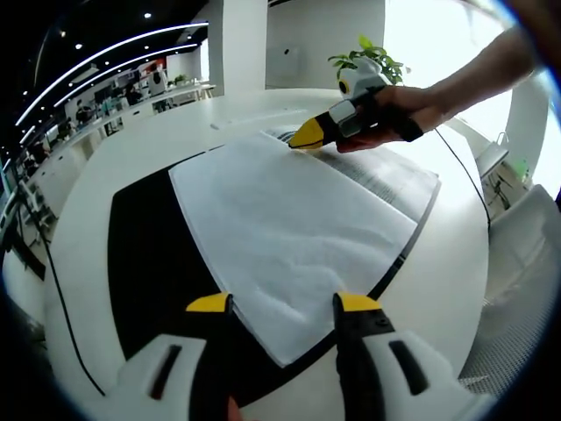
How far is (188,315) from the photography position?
0.076m

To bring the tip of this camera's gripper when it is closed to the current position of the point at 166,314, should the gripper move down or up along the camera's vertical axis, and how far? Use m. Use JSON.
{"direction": "down", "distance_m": 0.022}

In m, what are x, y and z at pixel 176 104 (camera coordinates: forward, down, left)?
(3.101, -2.345, 2.354)

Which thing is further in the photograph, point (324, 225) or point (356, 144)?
point (356, 144)

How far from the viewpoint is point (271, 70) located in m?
2.772

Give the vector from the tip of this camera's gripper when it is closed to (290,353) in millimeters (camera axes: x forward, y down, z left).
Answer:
(-22, 33, -1)

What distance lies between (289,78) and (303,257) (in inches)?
136.78

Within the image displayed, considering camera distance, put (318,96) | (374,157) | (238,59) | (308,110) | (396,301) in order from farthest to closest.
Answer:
(238,59), (318,96), (308,110), (374,157), (396,301)

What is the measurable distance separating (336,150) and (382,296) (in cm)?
22.5

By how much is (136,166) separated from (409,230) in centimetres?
45.3

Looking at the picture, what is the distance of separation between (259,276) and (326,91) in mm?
1303

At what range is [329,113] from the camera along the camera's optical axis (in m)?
0.209

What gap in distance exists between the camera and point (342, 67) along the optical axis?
65.9 centimetres

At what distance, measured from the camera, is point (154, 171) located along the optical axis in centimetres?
25.3

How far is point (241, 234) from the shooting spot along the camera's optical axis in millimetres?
164

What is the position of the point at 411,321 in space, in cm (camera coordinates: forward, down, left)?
(10.3, 9.0, -10.4)

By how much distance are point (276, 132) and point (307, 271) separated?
268 mm

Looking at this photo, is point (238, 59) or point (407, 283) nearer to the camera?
point (407, 283)

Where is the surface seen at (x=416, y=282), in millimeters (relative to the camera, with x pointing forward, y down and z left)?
(128, 66, -123)

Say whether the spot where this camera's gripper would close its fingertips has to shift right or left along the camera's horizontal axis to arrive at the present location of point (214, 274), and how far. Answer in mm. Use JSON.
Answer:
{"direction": "left", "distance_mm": 58}

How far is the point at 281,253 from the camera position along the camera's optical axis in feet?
0.490

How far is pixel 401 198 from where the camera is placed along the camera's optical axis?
198mm

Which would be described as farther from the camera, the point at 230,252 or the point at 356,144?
the point at 356,144

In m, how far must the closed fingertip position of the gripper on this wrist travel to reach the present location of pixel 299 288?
0.015

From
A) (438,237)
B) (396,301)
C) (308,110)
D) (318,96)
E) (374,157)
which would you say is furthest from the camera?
(318,96)

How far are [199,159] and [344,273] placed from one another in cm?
26.4

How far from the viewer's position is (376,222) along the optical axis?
170 mm
